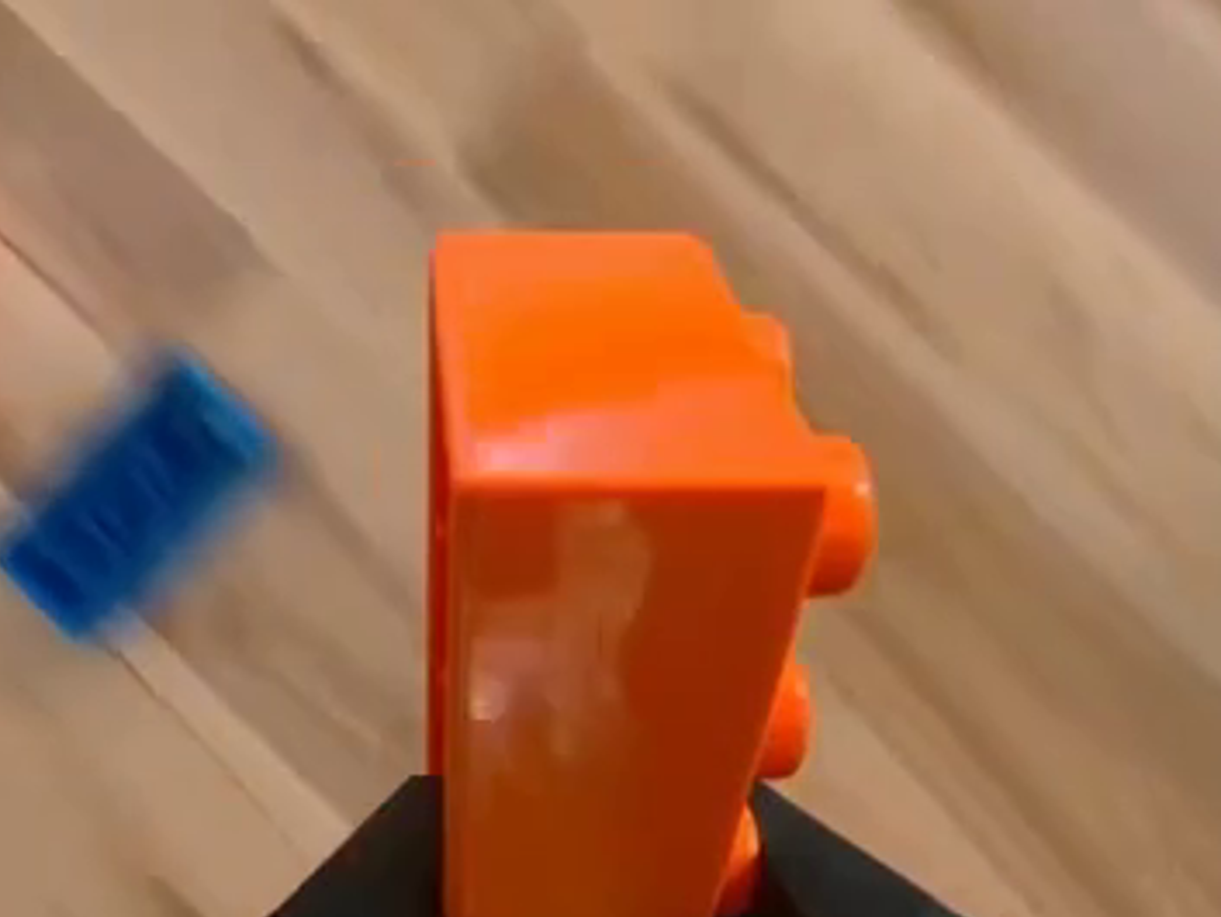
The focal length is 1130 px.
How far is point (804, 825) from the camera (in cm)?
9.1
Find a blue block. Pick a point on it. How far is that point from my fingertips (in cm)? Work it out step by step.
Where the fingertips would meet: pixel (567, 817), depth ≈ 10.9 cm
Blue block: pixel (147, 486), depth ≈ 25.9 cm
Ahead = object depth − fingertip depth = 25.9 − 10.9 = 15.0 cm
Right of the fingertips ≈ -8.2 cm
Down from the fingertips ≈ -5.1 cm
Distance = √(ahead² + right² + down²) = √(15.0² + (-8.2)² + (-5.1)²) = 17.8 cm
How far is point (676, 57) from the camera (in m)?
0.259
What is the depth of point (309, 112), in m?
0.270
